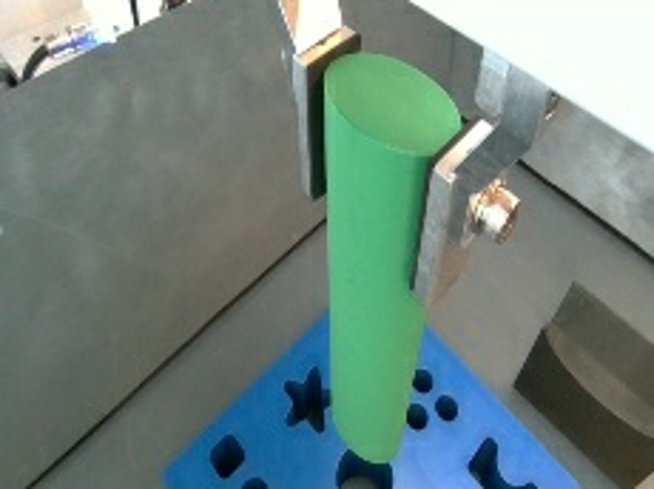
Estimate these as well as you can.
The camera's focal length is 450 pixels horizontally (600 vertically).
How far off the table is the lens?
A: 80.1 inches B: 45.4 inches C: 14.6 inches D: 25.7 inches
C
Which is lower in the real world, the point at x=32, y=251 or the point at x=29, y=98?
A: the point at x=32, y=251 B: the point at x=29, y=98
A
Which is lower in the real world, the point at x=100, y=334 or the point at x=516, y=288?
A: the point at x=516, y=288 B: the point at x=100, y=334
A
